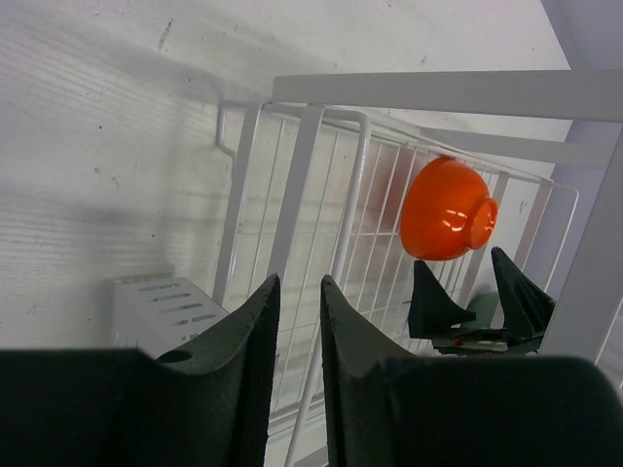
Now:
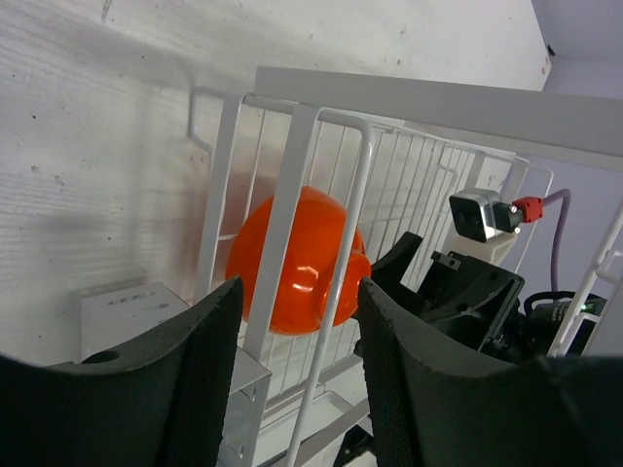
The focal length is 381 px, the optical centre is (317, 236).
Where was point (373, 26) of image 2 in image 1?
[394, 56]
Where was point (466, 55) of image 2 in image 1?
hidden
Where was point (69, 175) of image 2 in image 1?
[123, 177]
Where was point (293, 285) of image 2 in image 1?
moved
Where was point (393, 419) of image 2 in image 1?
on the gripper
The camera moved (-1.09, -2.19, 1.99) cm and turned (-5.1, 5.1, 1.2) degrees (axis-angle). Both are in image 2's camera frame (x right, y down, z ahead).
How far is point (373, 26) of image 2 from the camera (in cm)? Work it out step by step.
Match in image 1: (394, 56)
Lens distortion: small
With the camera's turn undone = (394, 56) rotated by (5.1, -5.1, -1.2) degrees = (358, 14)
Shift in x = 358 - 373 = -15 px
Pixels from centre = 358 - 317 = 41 px
Depth = (focal length · move right - pixels from centre · move ahead) / shift = (381 · (-1.09) - 41 · 1.99) / (-15) = (-415.29 - 81.59) / (-15) = -496.88 / (-15) = 33.1 cm
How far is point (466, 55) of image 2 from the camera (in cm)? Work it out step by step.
Match in image 1: hidden, so can't triangulate
Estimated depth ≈ 47.2 cm
